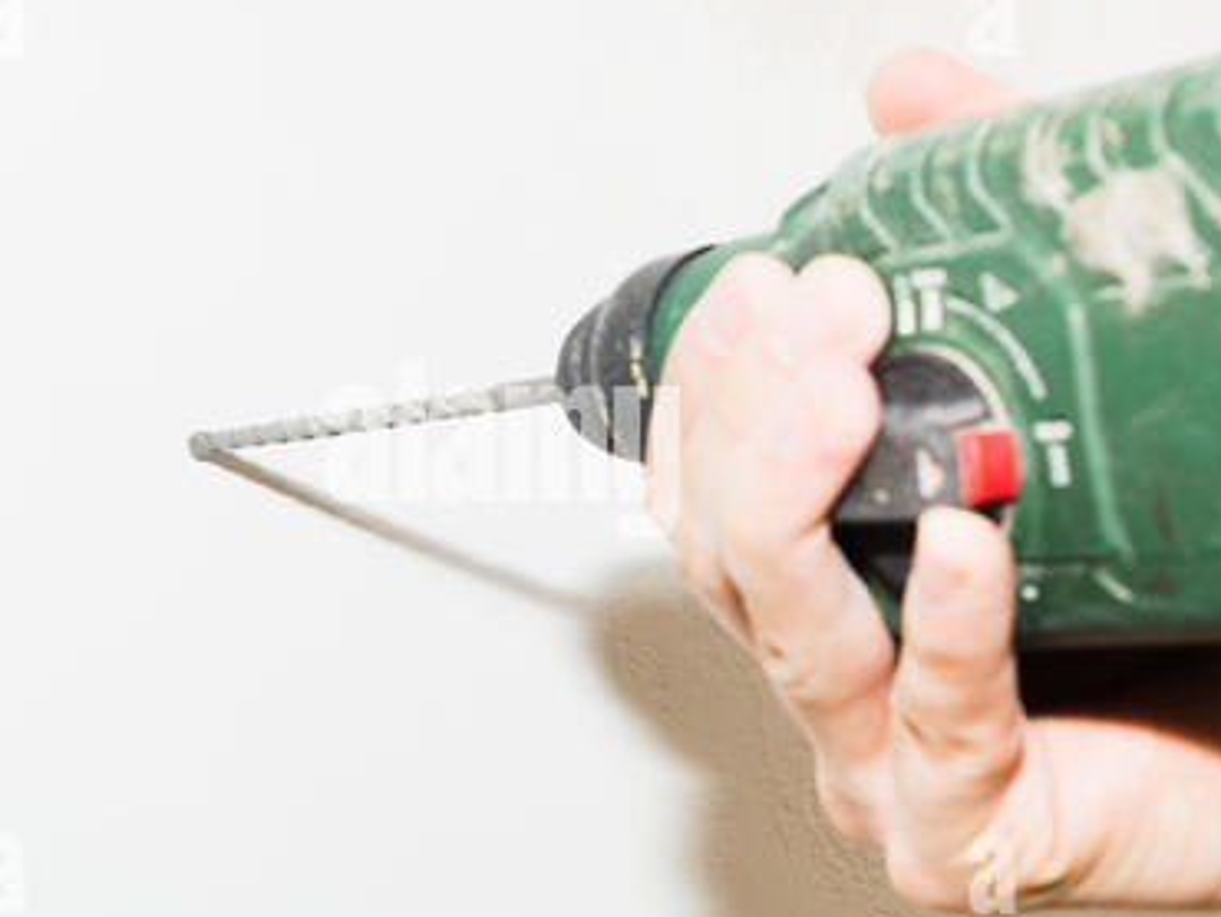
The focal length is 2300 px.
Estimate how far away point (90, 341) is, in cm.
58.7
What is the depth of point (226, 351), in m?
0.604
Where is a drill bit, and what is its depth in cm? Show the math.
Position in the image: (377, 417)
Opposite edges: (189, 446), (556, 390)
Apparent span = sqrt((556 - 189)^2 + (446 - 390)^2) = 371 px
Real span ≈ 8.5 cm
Depth = focal length * real span / apparent span = 2300 * 8.5 / 371 = 52.7 cm
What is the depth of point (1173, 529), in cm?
41.2
